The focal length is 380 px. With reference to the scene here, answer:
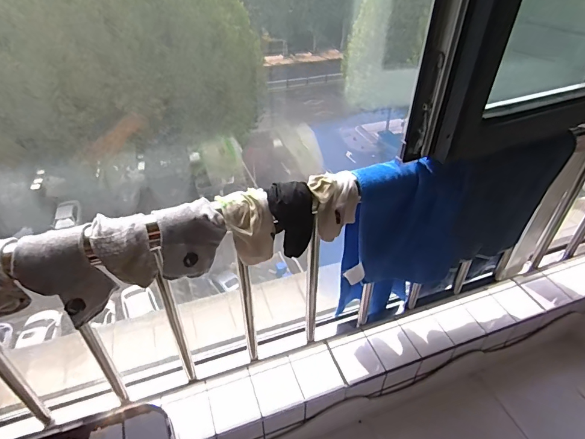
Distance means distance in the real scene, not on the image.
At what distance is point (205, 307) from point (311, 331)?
1.146ft

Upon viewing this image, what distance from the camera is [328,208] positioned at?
0.575 metres

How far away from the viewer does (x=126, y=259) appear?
0.497 meters

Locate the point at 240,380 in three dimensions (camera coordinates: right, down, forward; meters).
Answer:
(-0.119, 0.366, 0.865)

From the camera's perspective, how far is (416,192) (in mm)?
625

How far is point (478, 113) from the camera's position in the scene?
50.4 cm

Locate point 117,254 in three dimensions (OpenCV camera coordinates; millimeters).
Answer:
(-226, 45, 492)

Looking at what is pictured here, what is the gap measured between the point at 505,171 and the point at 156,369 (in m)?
0.788

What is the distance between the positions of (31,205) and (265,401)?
601mm

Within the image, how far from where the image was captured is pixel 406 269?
709 millimetres

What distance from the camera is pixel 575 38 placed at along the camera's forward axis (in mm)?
746

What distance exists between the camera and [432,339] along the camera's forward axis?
95.1 centimetres

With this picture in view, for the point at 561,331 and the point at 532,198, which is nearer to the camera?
the point at 532,198

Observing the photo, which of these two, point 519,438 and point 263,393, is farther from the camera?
point 519,438

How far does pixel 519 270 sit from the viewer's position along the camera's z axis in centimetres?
103.6

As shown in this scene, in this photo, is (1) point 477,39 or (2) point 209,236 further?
(2) point 209,236

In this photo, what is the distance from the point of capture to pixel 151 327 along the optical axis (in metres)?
0.950

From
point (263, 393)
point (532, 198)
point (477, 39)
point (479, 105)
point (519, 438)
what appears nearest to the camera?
point (477, 39)

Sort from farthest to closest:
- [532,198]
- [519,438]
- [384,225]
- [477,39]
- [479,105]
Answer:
1. [519,438]
2. [532,198]
3. [384,225]
4. [479,105]
5. [477,39]

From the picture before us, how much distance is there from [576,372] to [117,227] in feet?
3.901

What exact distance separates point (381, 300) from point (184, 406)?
19.36 inches

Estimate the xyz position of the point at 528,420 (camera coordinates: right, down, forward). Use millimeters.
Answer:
(631, 536, 1018)

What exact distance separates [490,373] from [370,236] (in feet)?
2.288
